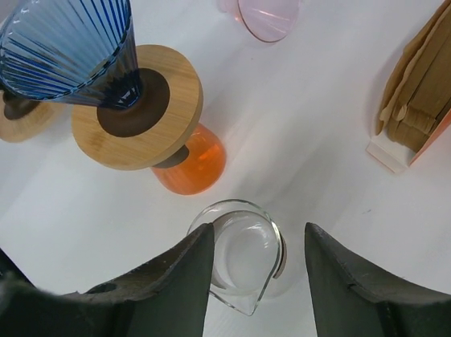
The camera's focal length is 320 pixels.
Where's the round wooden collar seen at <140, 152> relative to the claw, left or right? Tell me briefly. Left, that's it.
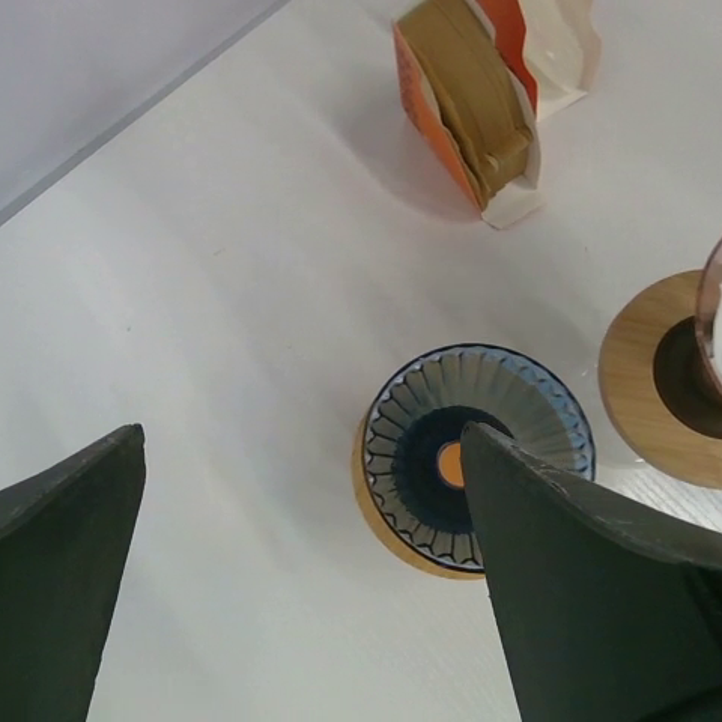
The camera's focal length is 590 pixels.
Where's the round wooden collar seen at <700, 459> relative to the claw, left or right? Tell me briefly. Right, that's it.
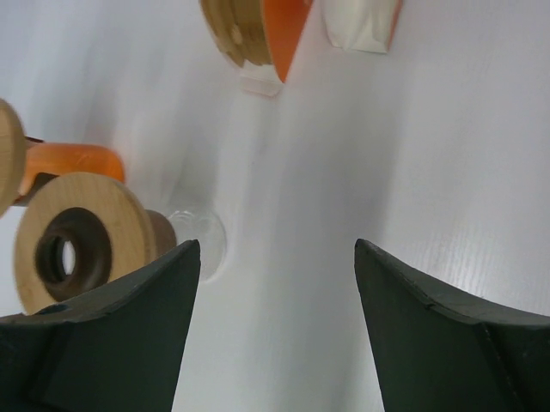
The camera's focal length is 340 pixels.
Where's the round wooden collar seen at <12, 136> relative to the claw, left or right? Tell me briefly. Left, that's it.
